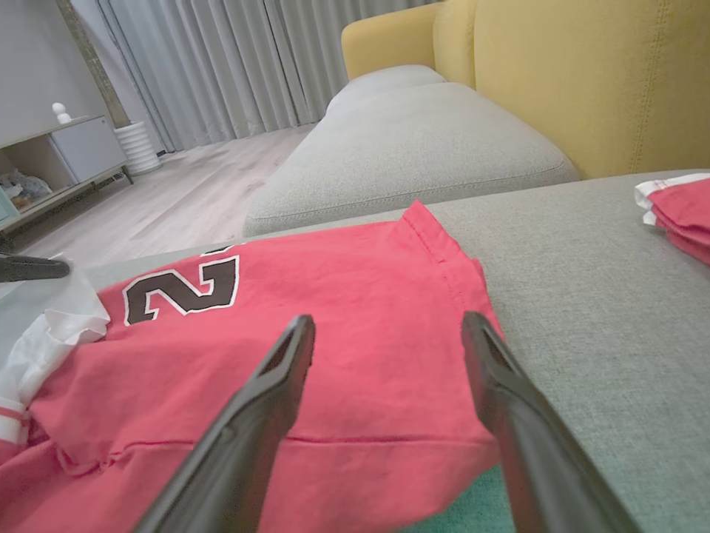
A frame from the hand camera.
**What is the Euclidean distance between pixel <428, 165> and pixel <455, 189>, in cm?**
6.8 centimeters

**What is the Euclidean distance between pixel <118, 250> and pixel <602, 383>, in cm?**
186.7 centimeters

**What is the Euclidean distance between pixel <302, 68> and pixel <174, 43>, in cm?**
110.7 centimeters

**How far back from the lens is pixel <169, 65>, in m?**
3.423 meters

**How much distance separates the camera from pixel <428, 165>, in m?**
0.570 meters

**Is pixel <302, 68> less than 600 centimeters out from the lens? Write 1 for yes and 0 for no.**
1

